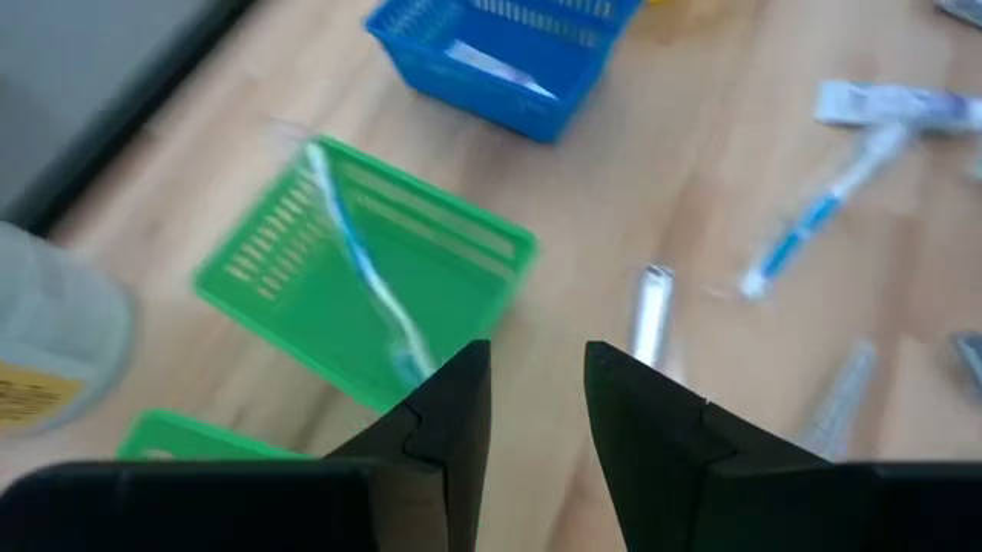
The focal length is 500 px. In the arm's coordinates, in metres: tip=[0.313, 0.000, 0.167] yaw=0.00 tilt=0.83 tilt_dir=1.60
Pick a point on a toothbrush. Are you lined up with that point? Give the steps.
Toothbrush: at (887, 138)
Spot straight below the gripper: (528, 466)
Gap right in the picture: about 0.235 m
Gap up in the picture: about 0.190 m
Picture right, in the arm's axes = (cos(yaw), sin(yaw)) = (cos(0.00), sin(0.00)) = (1.000, 0.000)
Picture up, in the arm's axes = (-sin(yaw), cos(yaw)) = (0.000, 1.000)
Move = gap right * picture right + gap up * picture up = 0.235 * (1.000, 0.000) + 0.190 * (0.000, 1.000) = (0.235, 0.190) m
Goal = tip + move = (0.313, 0.000) + (0.235, 0.190) = (0.548, 0.190) m
Length of the move = sqrt(0.235^2 + 0.190^2) = 0.302 m
Lined up (within 0.02 m)? 0.302 >= 0.02, so no
